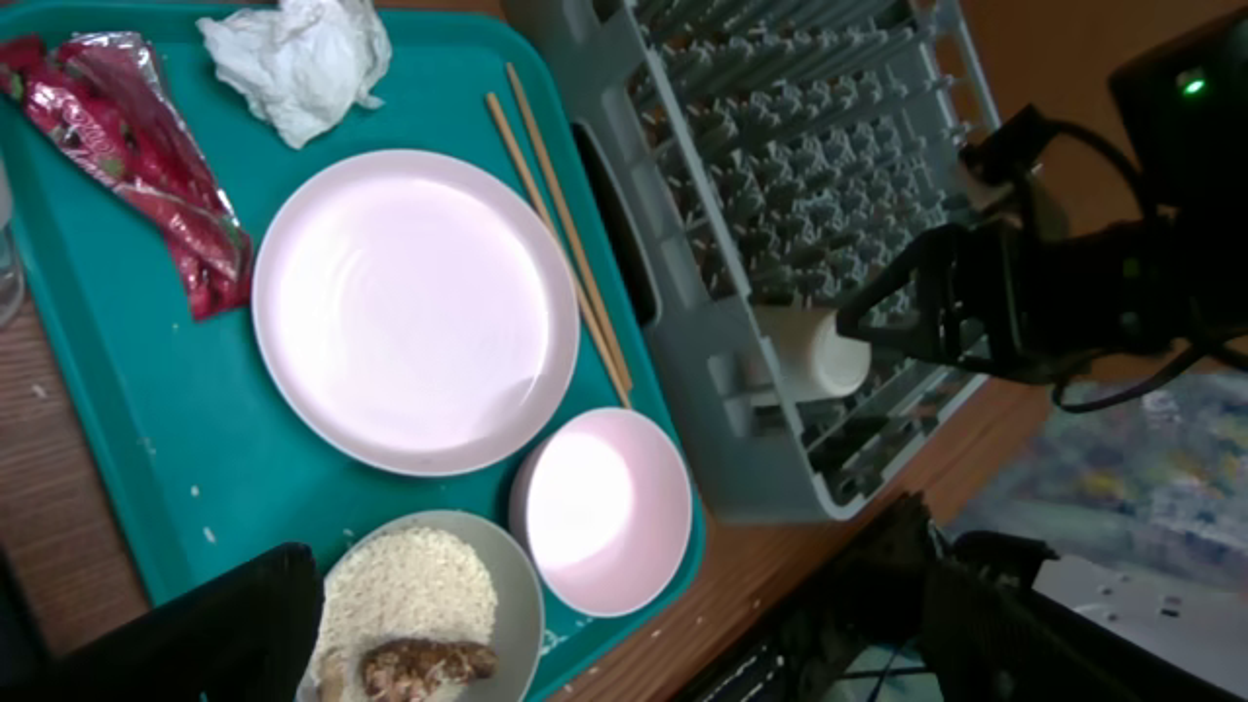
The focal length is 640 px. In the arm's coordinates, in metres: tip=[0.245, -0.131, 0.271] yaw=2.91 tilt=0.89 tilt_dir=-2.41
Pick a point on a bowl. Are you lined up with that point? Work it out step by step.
Bowl: pixel (599, 519)
Spot straight below the gripper: (295, 521)
Gap right in the image ≈ 0.180 m
Gap up in the image ≈ 0.001 m
Image right, in the arm's axes = (cos(yaw), sin(yaw)) = (cos(2.91), sin(2.91)) = (-0.973, 0.230)
Image up, in the arm's axes = (-sin(yaw), cos(yaw)) = (-0.230, -0.973)
Move = gap right · image right + gap up · image up = 0.180 · (-0.973, 0.230) + 0.001 · (-0.230, -0.973) = (-0.175, 0.040) m
Target = tip + move = (0.245, -0.131) + (-0.175, 0.040) = (0.070, -0.091) m
Distance to move = √((-0.175)² + 0.040²) = 0.180 m
Lined up (within 0.02 m)? 0.180 ≥ 0.02, so no
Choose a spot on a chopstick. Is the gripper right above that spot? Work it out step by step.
Chopstick: pixel (492, 98)
Spot straight below the gripper: (295, 521)
Gap right in the image ≈ 0.085 m
Gap up in the image ≈ 0.273 m
Image right, in the arm's axes = (cos(yaw), sin(yaw)) = (cos(2.91), sin(2.91)) = (-0.973, 0.230)
Image up, in the arm's axes = (-sin(yaw), cos(yaw)) = (-0.230, -0.973)
Move = gap right · image right + gap up · image up = 0.085 · (-0.973, 0.230) + 0.273 · (-0.230, -0.973) = (-0.145, -0.246) m
Target = tip + move = (0.245, -0.131) + (-0.145, -0.246) = (0.100, -0.377) m
Distance to move = √((-0.145)² + (-0.246)²) = 0.286 m
Lined up (within 0.02 m)? 0.286 ≥ 0.02, so no
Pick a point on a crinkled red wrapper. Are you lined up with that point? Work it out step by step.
Crinkled red wrapper: pixel (88, 90)
Spot straight below the gripper: (295, 521)
Gap right in the image ≈ -0.110 m
Gap up in the image ≈ 0.186 m
Image right, in the arm's axes = (cos(yaw), sin(yaw)) = (cos(2.91), sin(2.91)) = (-0.973, 0.230)
Image up, in the arm's axes = (-sin(yaw), cos(yaw)) = (-0.230, -0.973)
Move = gap right · image right + gap up · image up = -0.110 · (-0.973, 0.230) + 0.186 · (-0.230, -0.973) = (0.064, -0.206) m
Target = tip + move = (0.245, -0.131) + (0.064, -0.206) = (0.309, -0.337) m
Distance to move = √(0.064² + (-0.206)²) = 0.216 m
Lined up (within 0.02 m)? 0.216 ≥ 0.02, so no
